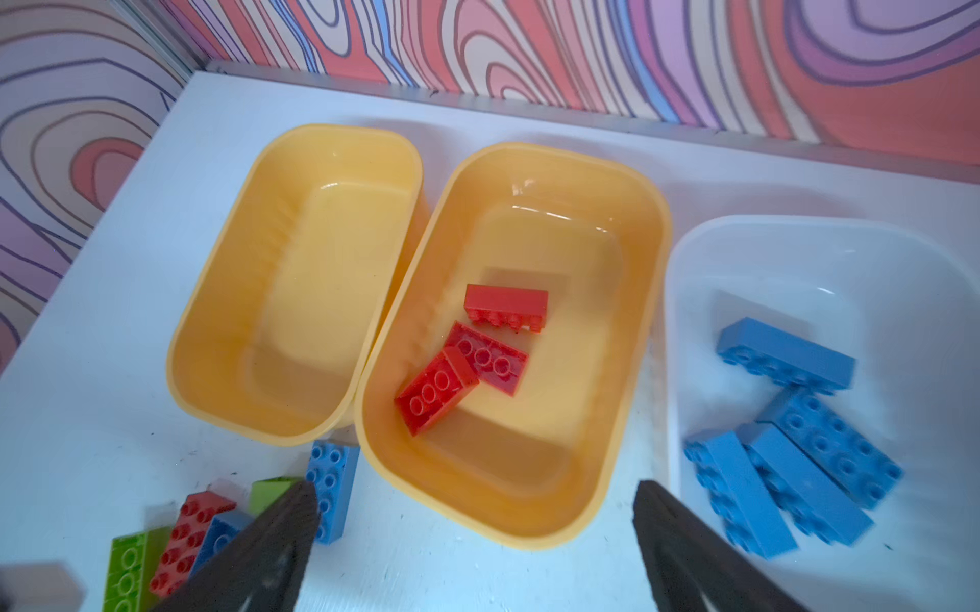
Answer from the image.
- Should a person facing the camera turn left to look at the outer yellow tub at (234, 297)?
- no
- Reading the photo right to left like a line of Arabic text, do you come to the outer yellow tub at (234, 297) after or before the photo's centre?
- after
